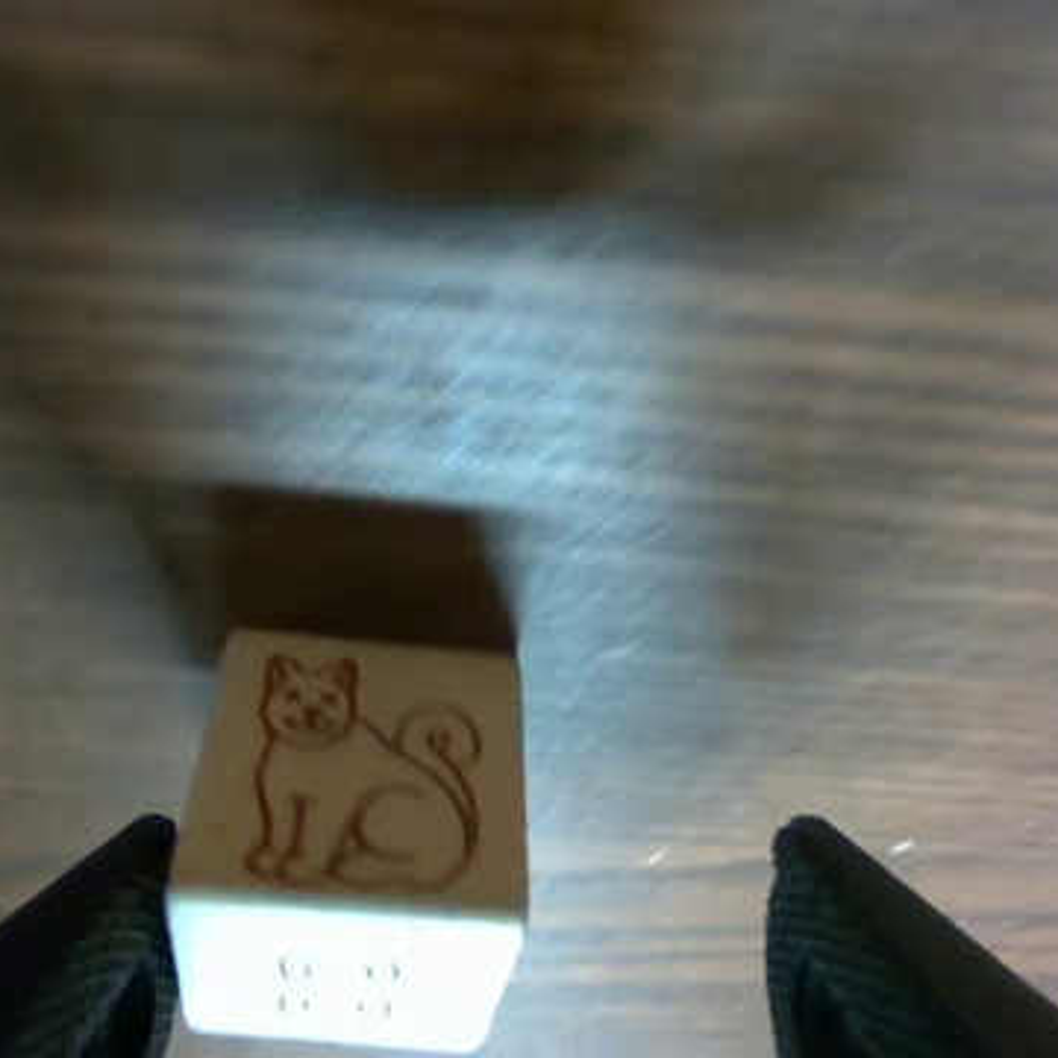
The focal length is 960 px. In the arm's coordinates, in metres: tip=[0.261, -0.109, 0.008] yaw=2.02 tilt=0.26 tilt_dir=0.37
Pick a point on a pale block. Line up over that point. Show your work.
Pale block: at (348, 891)
Spot straight below the gripper: (454, 869)
Gap right in the picture ≈ -0.009 m
Gap up in the picture ≈ 0.012 m (measured parallel to the ground, though from here the point appears below the landing spot)
Picture right, in the arm's axes = (cos(yaw), sin(yaw)) = (cos(2.02), sin(2.02)) = (-0.434, 0.901)
Picture up, in the arm's axes = (-sin(yaw), cos(yaw)) = (-0.901, -0.434)
Move = gap right × picture right + gap up × picture up = -0.009 × (-0.434, 0.901) + 0.012 × (-0.901, -0.434) = (-0.007, -0.013) m
Goal = tip + move = (0.261, -0.109) + (-0.007, -0.013) = (0.254, -0.122) m
Distance to move = √((-0.007)² + (-0.013)²) = 0.015 m
Lined up to begin with (within 0.02 m)? 0.015 < 0.02, so yes
